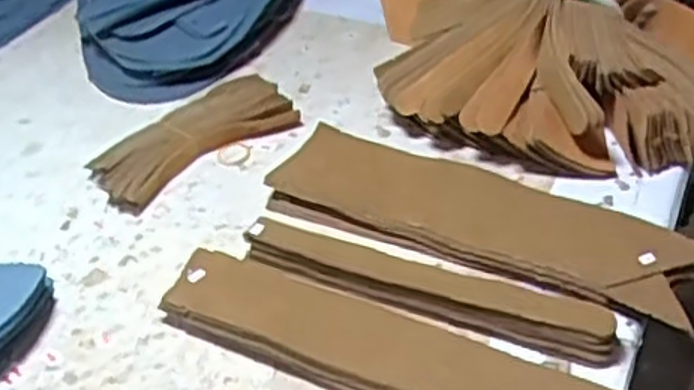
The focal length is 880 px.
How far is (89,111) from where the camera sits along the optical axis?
61.3 cm

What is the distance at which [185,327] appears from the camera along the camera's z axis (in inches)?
17.67

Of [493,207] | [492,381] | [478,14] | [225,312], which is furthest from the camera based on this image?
[478,14]

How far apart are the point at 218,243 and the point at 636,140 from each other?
0.796ft

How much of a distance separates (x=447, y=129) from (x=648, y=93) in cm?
11.9

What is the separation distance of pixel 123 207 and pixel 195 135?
0.063 m

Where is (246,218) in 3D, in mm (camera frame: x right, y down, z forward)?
(-58, 13, 513)

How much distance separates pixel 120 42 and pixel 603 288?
1.241 feet

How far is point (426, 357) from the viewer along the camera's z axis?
39.1 cm

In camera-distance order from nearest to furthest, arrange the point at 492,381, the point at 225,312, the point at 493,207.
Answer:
the point at 492,381 < the point at 225,312 < the point at 493,207

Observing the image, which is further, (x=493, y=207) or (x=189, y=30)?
(x=189, y=30)

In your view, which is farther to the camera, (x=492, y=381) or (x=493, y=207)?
(x=493, y=207)

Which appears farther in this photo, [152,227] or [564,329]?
[152,227]

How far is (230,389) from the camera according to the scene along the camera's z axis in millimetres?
419

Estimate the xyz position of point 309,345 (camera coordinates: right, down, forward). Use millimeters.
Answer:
(-17, 69, 408)

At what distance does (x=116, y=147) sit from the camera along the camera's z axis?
0.546 m

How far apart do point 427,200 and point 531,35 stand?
128 millimetres

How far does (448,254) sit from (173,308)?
5.63 inches

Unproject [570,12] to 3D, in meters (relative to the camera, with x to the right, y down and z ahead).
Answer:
(0.137, -0.112, 0.531)

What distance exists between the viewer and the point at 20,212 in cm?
53.5

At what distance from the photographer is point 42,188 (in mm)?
547

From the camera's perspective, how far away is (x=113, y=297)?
1.550ft

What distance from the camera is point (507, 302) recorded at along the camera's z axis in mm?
411
